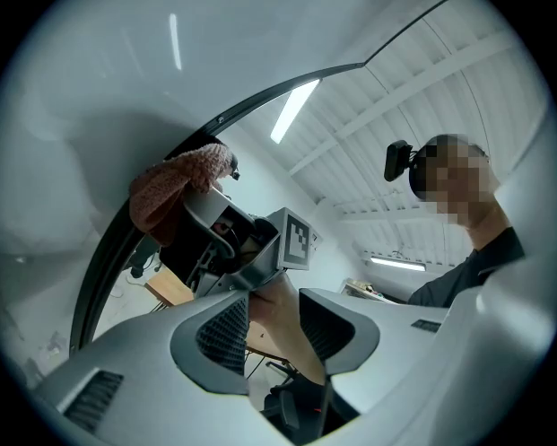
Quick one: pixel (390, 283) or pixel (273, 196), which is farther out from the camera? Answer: pixel (390, 283)
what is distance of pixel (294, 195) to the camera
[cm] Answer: 272
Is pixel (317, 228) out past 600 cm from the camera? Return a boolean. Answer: False
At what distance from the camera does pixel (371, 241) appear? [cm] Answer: 290
